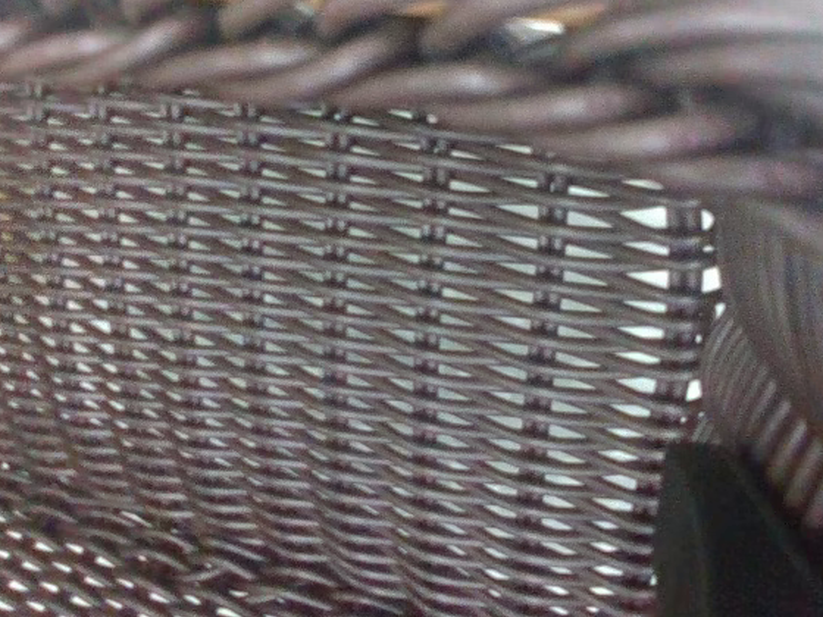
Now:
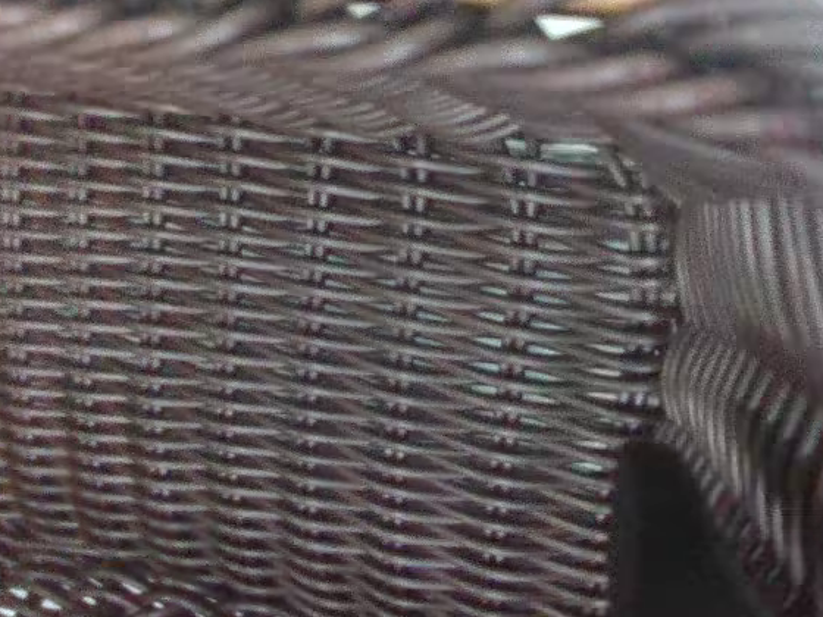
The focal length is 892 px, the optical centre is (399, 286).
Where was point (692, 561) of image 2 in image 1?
on the gripper
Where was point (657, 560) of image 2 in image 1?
on the gripper
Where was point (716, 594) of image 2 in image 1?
on the gripper
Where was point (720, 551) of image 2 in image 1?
on the gripper
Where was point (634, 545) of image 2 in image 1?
on the gripper
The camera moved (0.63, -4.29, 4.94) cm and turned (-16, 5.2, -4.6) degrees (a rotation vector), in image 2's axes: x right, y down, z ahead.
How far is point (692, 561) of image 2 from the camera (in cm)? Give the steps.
Match in image 1: it moves with the camera, so can't triangulate
Depth by eye ≈ 9.4 cm
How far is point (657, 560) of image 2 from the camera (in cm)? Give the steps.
Match in image 1: it moves with the camera, so can't triangulate
Depth by eye ≈ 9.5 cm
